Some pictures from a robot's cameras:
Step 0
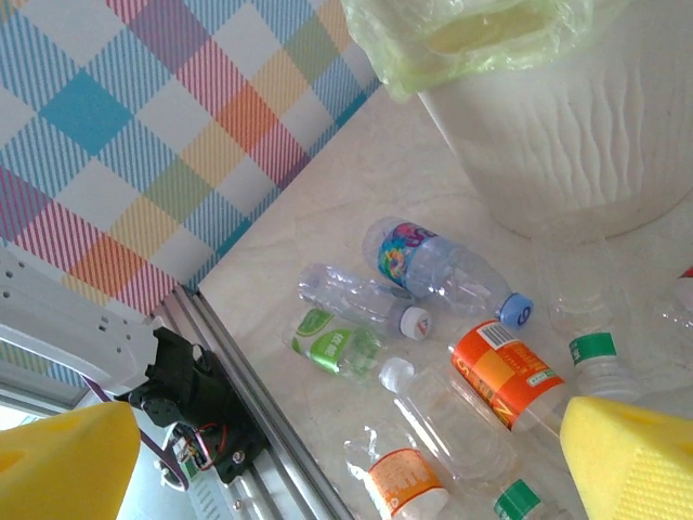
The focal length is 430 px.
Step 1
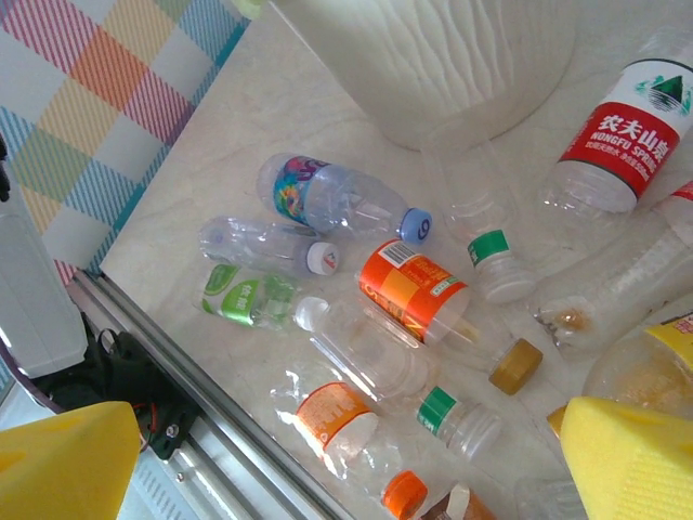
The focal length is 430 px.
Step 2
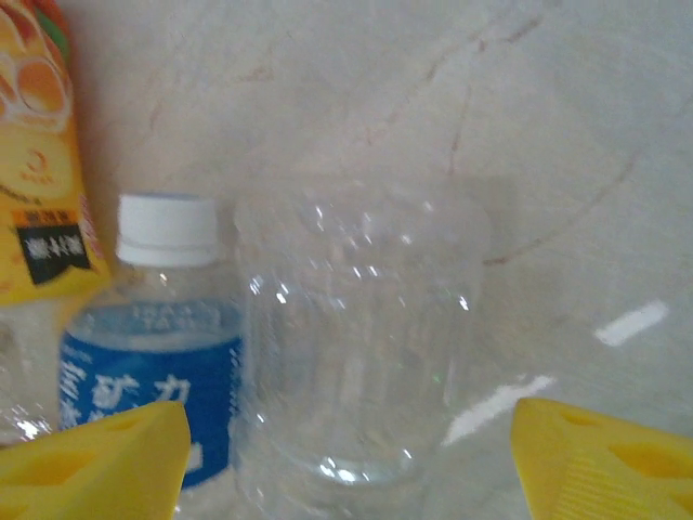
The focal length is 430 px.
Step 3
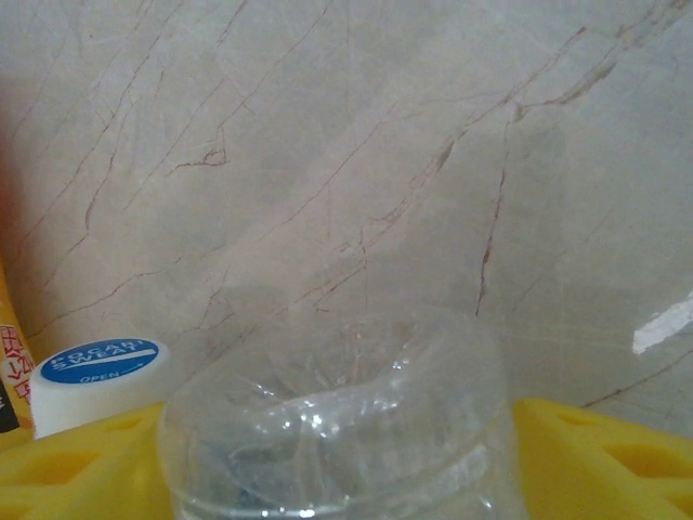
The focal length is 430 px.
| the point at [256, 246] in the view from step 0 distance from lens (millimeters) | 730 |
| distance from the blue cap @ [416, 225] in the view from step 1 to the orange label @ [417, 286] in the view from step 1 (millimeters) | 65 |
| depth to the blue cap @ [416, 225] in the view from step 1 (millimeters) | 372 |
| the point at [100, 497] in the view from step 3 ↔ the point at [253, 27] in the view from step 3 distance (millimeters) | 106 |
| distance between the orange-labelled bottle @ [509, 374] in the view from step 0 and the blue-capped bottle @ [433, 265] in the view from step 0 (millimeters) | 136 |
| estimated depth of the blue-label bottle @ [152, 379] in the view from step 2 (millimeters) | 118 |
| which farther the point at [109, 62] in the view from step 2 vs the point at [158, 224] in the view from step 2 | point at [109, 62] in the view from step 2 |
